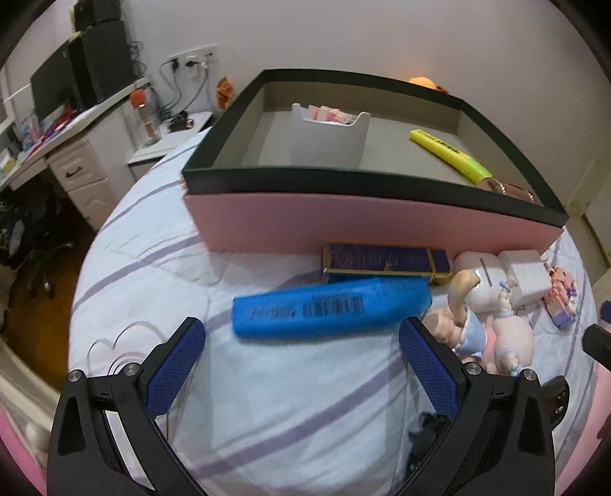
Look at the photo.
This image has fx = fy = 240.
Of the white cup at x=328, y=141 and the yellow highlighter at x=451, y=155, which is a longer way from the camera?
the yellow highlighter
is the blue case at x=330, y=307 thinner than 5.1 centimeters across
yes
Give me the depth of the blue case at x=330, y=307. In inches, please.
about 4.2 inches
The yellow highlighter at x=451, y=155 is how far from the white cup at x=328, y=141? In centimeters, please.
about 15.0 centimeters
